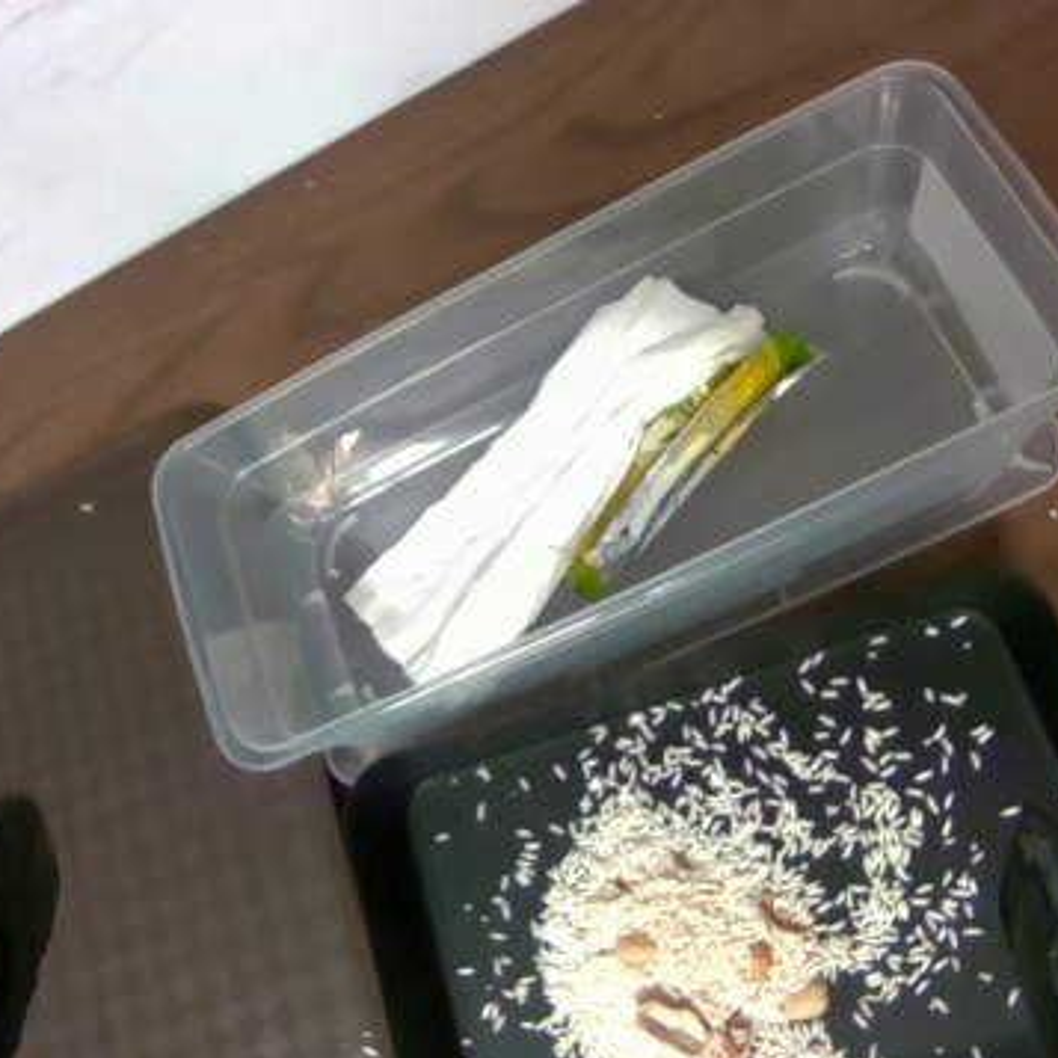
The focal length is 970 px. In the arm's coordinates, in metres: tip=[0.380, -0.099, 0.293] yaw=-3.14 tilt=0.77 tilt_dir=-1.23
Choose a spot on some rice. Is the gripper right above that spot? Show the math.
Rice: at (730, 908)
Where the gripper would land: (753, 834)
Gap right in the image ~ -0.010 m
Gap up in the image ~ -0.027 m
Image right, in the arm's axes = (cos(yaw), sin(yaw)) = (cos(-3.14), sin(-3.14)) = (-1.000, -0.002)
Image up, in the arm's axes = (-sin(yaw), cos(yaw)) = (0.002, -1.000)
Move = gap right * image right + gap up * image up = -0.010 * (-1.000, -0.002) + (-0.027) * (0.002, -1.000) = (0.010, 0.027) m
Goal = tip + move = (0.380, -0.099) + (0.010, 0.027) = (0.390, -0.072) m
Length of the move = sqrt(0.010**2 + 0.027**2) = 0.029 m
Lined up (within 0.02 m)? 0.029 >= 0.02, so no
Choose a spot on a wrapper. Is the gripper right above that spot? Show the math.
Wrapper: at (697, 446)
Where the gripper would land: (753, 834)
Gap right in the image ~ -0.011 m
Gap up in the image ~ 0.148 m
Image right, in the arm's axes = (cos(yaw), sin(yaw)) = (cos(-3.14), sin(-3.14)) = (-1.000, -0.002)
Image up, in the arm's axes = (-sin(yaw), cos(yaw)) = (0.002, -1.000)
Move = gap right * image right + gap up * image up = -0.011 * (-1.000, -0.002) + 0.148 * (0.002, -1.000) = (0.011, -0.148) m
Goal = tip + move = (0.380, -0.099) + (0.011, -0.148) = (0.391, -0.247) m
Length of the move = sqrt(0.011**2 + (-0.148)**2) = 0.148 m
Lined up (within 0.02 m)? 0.148 >= 0.02, so no
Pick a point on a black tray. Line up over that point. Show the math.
Black tray: at (463, 887)
Where the gripper would land: (753, 834)
Gap right in the image ~ -0.118 m
Gap up in the image ~ -0.023 m
Image right, in the arm's axes = (cos(yaw), sin(yaw)) = (cos(-3.14), sin(-3.14)) = (-1.000, -0.002)
Image up, in the arm's axes = (-sin(yaw), cos(yaw)) = (0.002, -1.000)
Move = gap right * image right + gap up * image up = -0.118 * (-1.000, -0.002) + (-0.023) * (0.002, -1.000) = (0.118, 0.023) m
Goal = tip + move = (0.380, -0.099) + (0.118, 0.023) = (0.498, -0.076) m
Length of the move = sqrt(0.118**2 + 0.023**2) = 0.120 m
Lined up already (within 0.02 m)? 0.120 >= 0.02, so no
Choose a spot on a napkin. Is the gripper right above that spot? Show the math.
Napkin: at (526, 487)
Where the gripper would land: (753, 834)
Gap right in the image ~ -0.084 m
Gap up in the image ~ 0.139 m
Image right, in the arm's axes = (cos(yaw), sin(yaw)) = (cos(-3.14), sin(-3.14)) = (-1.000, -0.002)
Image up, in the arm's axes = (-sin(yaw), cos(yaw)) = (0.002, -1.000)
Move = gap right * image right + gap up * image up = -0.084 * (-1.000, -0.002) + 0.139 * (0.002, -1.000) = (0.084, -0.139) m
Goal = tip + move = (0.380, -0.099) + (0.084, -0.139) = (0.464, -0.238) m
Length of the move = sqrt(0.084**2 + (-0.139)**2) = 0.162 m
Lined up (within 0.02 m)? 0.162 >= 0.02, so no
